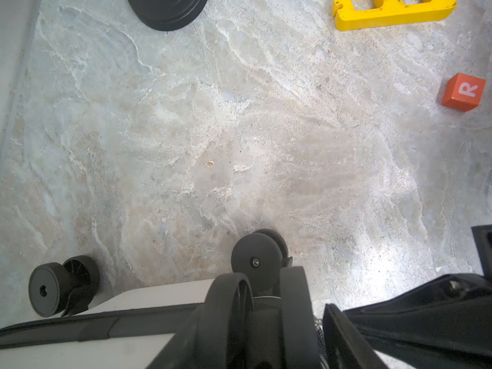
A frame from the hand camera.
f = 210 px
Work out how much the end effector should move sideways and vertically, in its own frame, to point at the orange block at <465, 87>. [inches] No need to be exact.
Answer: You'd move 9 in right and 3 in up.
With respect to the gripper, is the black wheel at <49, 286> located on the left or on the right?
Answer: The answer is left.
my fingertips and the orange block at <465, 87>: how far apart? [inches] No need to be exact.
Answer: 12 in.
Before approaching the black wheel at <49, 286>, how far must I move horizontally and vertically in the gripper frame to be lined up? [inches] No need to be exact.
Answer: It's 10 in left and 5 in down.
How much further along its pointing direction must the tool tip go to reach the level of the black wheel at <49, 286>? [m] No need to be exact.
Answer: About 0.11 m, forward only.
